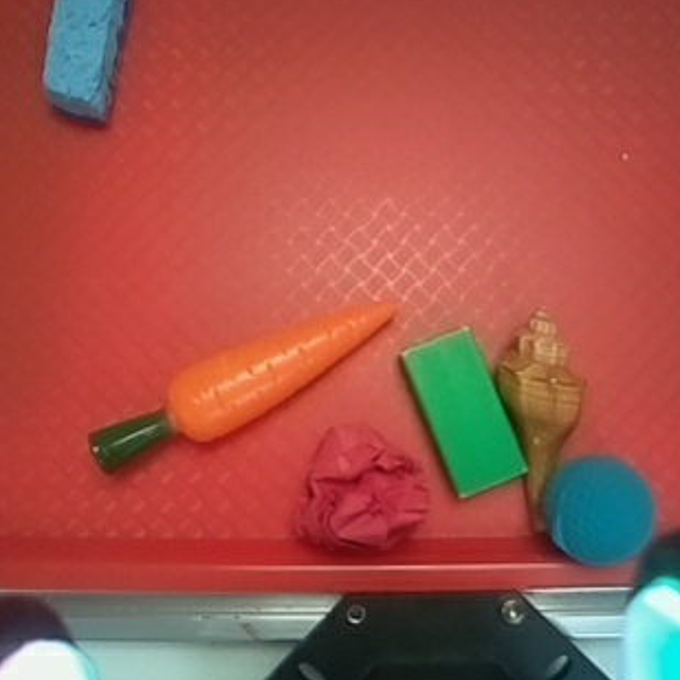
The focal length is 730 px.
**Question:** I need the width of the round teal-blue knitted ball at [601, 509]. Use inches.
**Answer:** 1.7 in

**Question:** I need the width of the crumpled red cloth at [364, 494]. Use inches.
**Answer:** 1.8 in

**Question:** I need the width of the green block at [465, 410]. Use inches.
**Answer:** 1.2 in

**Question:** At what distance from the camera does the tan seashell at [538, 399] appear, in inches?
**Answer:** 11.0 in

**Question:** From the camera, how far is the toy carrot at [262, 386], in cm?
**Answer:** 28.0 cm

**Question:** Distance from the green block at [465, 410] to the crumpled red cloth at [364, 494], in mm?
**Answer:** 53 mm

